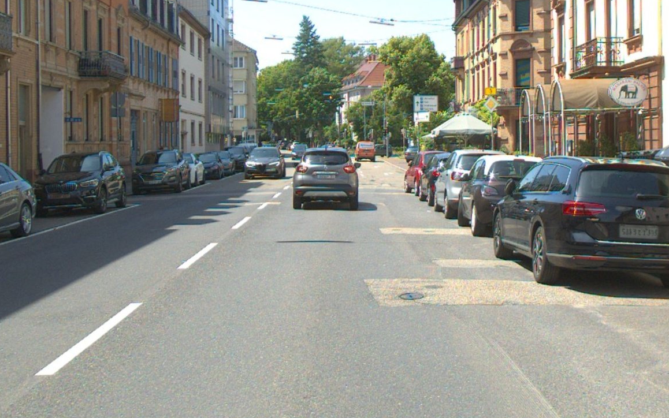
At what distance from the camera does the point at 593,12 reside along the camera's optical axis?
3479 centimetres

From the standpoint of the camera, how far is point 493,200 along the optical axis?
1695 cm

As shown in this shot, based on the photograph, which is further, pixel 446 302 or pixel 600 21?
pixel 600 21

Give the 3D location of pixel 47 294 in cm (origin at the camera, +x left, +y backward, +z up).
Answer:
(316, -1048, -89)

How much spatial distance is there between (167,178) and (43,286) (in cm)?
2514

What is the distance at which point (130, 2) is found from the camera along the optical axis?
148ft

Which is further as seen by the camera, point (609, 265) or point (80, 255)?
point (80, 255)

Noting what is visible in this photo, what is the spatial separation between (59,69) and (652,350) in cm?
2962

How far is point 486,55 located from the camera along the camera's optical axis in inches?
2437

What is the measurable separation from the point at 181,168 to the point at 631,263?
27805 mm

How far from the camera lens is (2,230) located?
17.2 m

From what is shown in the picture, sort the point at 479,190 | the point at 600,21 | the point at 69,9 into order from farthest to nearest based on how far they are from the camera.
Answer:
the point at 69,9, the point at 600,21, the point at 479,190

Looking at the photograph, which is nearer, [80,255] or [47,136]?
[80,255]

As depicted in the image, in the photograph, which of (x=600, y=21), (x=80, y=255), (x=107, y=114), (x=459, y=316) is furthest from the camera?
(x=107, y=114)

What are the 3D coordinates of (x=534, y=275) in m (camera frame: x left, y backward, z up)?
(-2.55, -11.87, -0.80)

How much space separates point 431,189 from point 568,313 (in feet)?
54.3

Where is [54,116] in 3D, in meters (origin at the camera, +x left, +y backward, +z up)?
(10.25, -34.43, 3.24)

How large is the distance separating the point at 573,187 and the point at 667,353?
3.17m

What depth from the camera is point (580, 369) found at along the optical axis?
6747 mm

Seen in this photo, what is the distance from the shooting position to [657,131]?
27.6 metres

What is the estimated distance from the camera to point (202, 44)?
70.3 meters

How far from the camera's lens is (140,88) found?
4802 centimetres

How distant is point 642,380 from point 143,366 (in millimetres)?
3516
